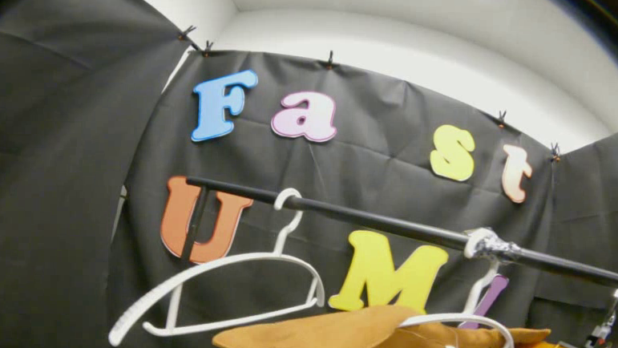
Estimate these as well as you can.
Camera distance of the spot at pixel (405, 248), in meters?
0.637 meters
Please tell me the depth of the spot at pixel (77, 250) as seen from the camera. Measure in meters.
0.447 meters
Tell me if the spot at pixel (135, 207) is nearer to the camera than 0.3 meters. Yes or no?
no
Give the depth of the spot at pixel (335, 274) relative to the camera. Measure in meters.
0.616 meters
What distance separates the spot at pixel (290, 46) from the camera, in meters?
0.910 meters
